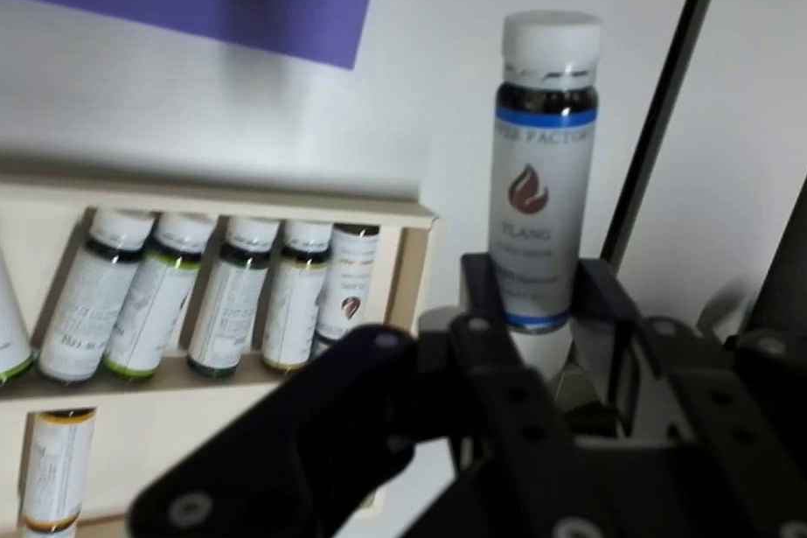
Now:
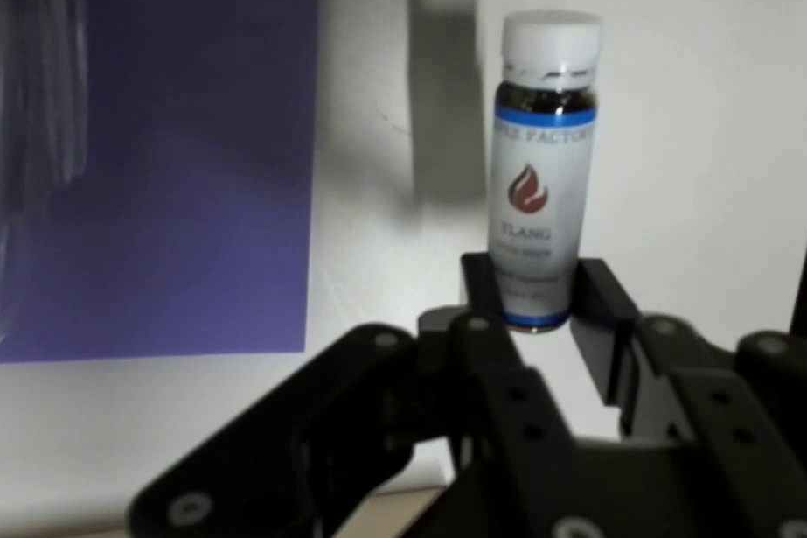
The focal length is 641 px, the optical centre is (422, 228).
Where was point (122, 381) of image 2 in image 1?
[221, 60]
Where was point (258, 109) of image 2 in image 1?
out of view
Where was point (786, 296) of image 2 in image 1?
[646, 108]
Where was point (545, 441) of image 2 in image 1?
on the gripper
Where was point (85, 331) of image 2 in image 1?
[205, 11]
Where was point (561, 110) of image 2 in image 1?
moved
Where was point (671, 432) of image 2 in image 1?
on the gripper
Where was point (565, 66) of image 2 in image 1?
moved
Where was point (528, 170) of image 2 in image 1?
moved
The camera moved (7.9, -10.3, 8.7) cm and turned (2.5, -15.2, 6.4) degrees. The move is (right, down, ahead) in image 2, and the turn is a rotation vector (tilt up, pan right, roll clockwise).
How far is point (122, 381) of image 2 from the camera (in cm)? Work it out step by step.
Match in image 1: (221, 60)
Lens distortion: small
Without the rotation = (221, 60) rotated by (-2.5, 15.2, -6.4) degrees = (383, 110)
Disparity in y = 110 - 381 = -271 px
Pixels from centre = 110 - 228 = -118 px
Depth = (focal length * move down - pixels from centre * move ahead) / disparity = (641 * (-10.3) - (-118) * 8.7) / (-271) = (-6602.3 - (-1026.6)) / (-271) = -5575.7 / (-271) = 20.6 cm
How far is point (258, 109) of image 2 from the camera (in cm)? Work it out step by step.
Match in image 1: out of view, so can't triangulate
Depth by eye: about 19.0 cm
